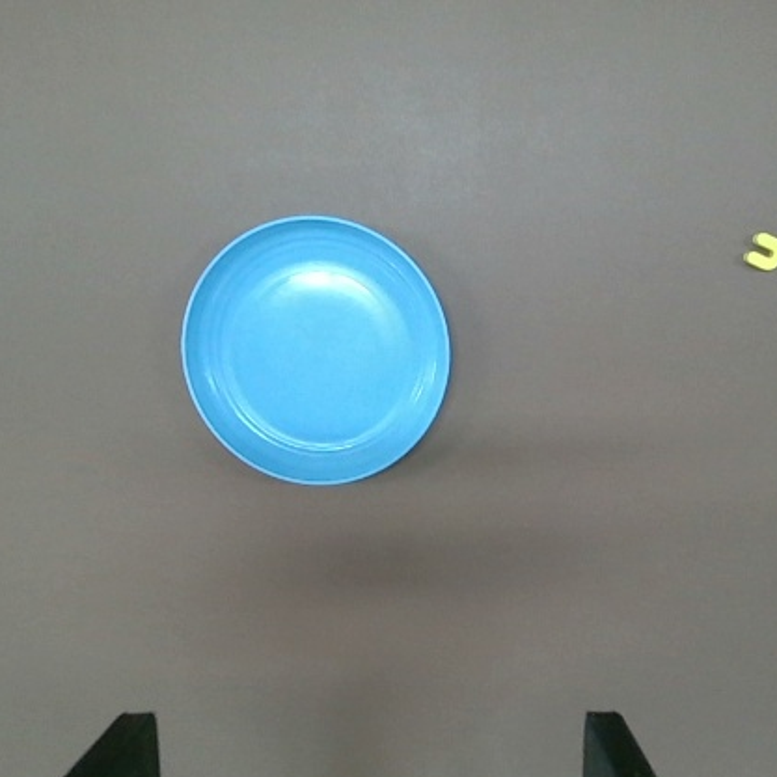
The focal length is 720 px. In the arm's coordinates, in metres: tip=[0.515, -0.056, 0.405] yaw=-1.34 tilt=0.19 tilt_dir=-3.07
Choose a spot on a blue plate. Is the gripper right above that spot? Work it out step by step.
Blue plate: at (315, 345)
Spot straight below the gripper: (420, 398)
Gap right in the image ≈ -0.078 m
Gap up in the image ≈ 0.039 m
Image right, in the arm's axes = (cos(yaw), sin(yaw)) = (cos(-1.34), sin(-1.34)) = (0.229, -0.973)
Image up, in the arm's axes = (-sin(yaw), cos(yaw)) = (0.973, 0.229)
Move = gap right · image right + gap up · image up = -0.078 · (0.229, -0.973) + 0.039 · (0.973, 0.229) = (0.020, 0.085) m
Goal = tip + move = (0.515, -0.056) + (0.020, 0.085) = (0.535, 0.029) m
Distance to move = √(0.020² + 0.085²) = 0.087 m
Lined up (within 0.02 m)? 0.087 ≥ 0.02, so no
